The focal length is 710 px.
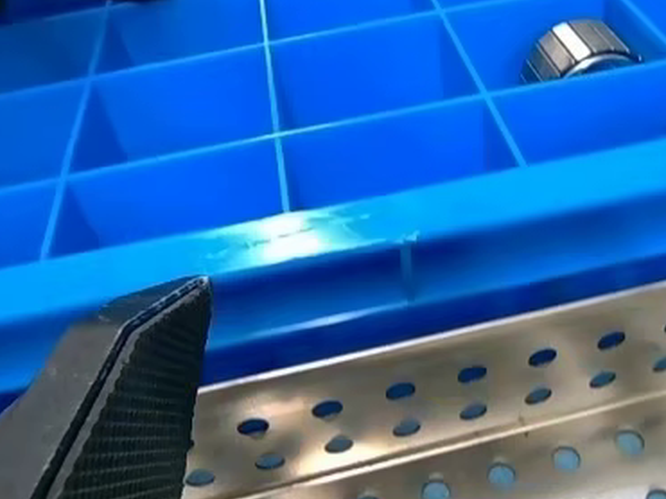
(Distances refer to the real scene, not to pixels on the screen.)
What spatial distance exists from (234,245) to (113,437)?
2.49 inches

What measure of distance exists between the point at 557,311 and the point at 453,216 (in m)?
0.028

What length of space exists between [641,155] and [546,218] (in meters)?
0.024

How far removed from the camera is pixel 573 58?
19.1cm

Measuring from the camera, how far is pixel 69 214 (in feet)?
0.573

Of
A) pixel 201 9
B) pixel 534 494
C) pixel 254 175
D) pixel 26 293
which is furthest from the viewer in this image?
pixel 201 9

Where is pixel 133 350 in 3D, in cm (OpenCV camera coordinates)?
(-2.1, 1.1, 7.6)

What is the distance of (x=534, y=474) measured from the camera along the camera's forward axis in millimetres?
157

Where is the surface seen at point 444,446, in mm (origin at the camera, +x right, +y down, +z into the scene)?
(26, 45, 163)

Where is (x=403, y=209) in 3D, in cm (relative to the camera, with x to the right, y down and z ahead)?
(1.3, -0.8, 13.2)

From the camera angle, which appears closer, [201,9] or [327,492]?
[327,492]

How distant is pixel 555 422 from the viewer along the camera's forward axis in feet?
0.535

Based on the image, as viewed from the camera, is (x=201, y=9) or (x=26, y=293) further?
(x=201, y=9)

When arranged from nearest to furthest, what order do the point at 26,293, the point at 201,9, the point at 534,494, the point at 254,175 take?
the point at 26,293 → the point at 534,494 → the point at 254,175 → the point at 201,9

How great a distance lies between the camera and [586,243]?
14.2 cm

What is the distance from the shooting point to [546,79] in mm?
197

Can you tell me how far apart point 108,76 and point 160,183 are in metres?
0.055

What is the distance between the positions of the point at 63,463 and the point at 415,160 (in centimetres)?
14.0

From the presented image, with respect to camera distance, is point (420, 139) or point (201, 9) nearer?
point (420, 139)

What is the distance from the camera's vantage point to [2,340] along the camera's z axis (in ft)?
0.451

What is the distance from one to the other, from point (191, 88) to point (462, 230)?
122 millimetres

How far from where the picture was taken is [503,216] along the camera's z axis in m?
0.128

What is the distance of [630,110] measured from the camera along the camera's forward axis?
18.6 cm
